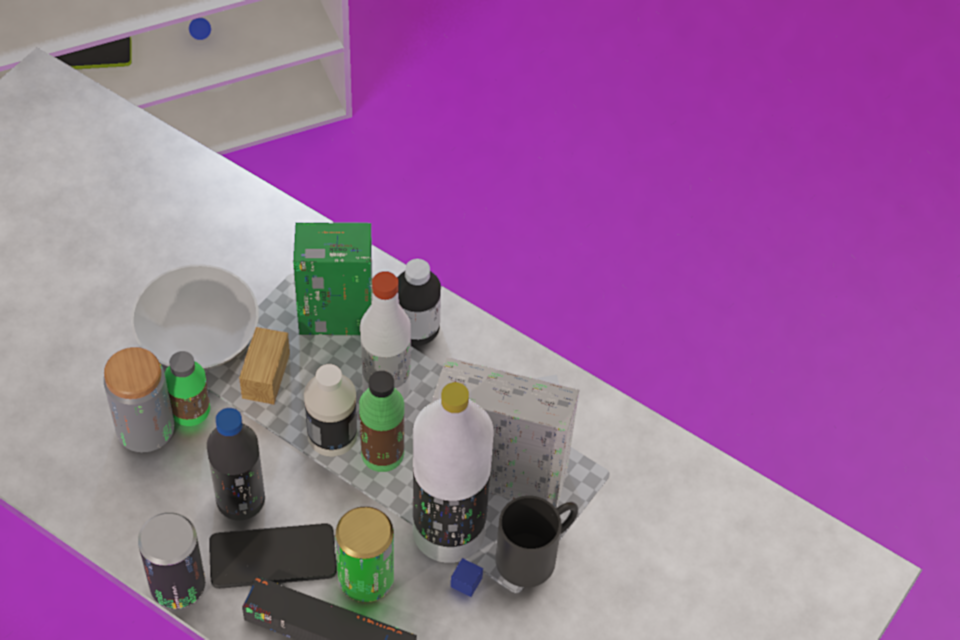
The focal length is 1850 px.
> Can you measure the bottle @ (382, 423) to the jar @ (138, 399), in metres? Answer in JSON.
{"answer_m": 0.29}
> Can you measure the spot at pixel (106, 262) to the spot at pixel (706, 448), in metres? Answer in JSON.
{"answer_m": 0.82}
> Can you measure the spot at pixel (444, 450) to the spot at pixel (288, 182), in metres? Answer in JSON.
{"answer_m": 1.43}
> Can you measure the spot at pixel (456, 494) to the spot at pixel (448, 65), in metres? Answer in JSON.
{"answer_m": 1.60}
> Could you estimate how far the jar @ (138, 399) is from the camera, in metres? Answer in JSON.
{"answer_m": 2.18}
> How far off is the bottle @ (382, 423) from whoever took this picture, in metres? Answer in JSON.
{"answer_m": 2.17}
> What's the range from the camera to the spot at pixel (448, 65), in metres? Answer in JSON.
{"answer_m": 3.51}
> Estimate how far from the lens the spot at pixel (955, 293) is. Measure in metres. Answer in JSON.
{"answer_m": 3.26}
